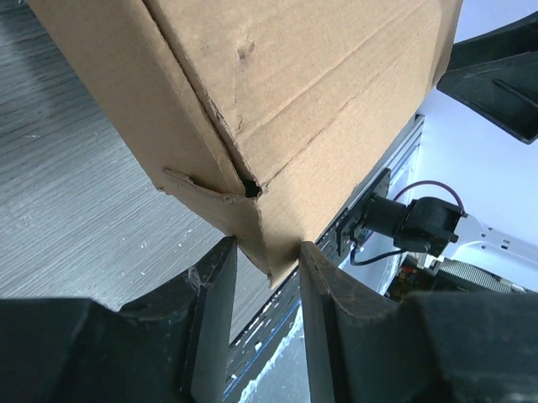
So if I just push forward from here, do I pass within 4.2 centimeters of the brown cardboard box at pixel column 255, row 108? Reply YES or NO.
NO

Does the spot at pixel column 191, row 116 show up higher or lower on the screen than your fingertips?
higher

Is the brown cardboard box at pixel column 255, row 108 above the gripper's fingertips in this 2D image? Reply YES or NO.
YES

